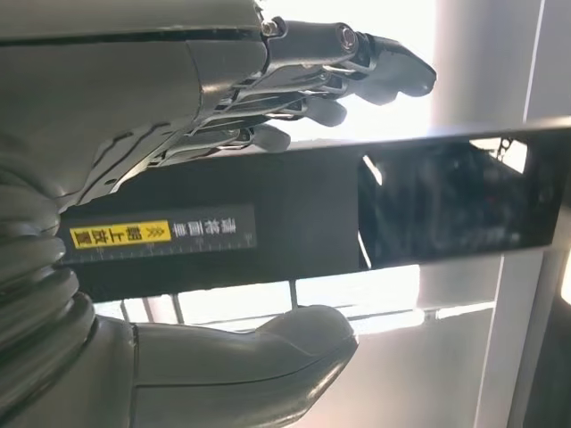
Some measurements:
(1) How far is pixel (475, 284) from where the picture was taken?
(A) 303 cm
(B) 619 cm
(C) 148 cm
(D) 72 cm
Solution: C
(2) How far is pixel (338, 159) from where the picture was taken?
(A) 17 cm
(B) 33 cm
Solution: B
(3) How far is pixel (324, 193) from where the picture was taken?
(A) 34 cm
(B) 110 cm
(C) 61 cm
Solution: A
(4) How far is pixel (564, 159) from where the picture was taken?
(A) 31 cm
(B) 66 cm
(C) 15 cm
(D) 7 cm
Solution: A
(5) How far is pixel (331, 268) from where the picture was taken?
(A) 37 cm
(B) 21 cm
(C) 7 cm
(D) 12 cm
Solution: A
(6) How far is pixel (545, 212) from where the picture was taken?
(A) 33 cm
(B) 48 cm
Solution: A
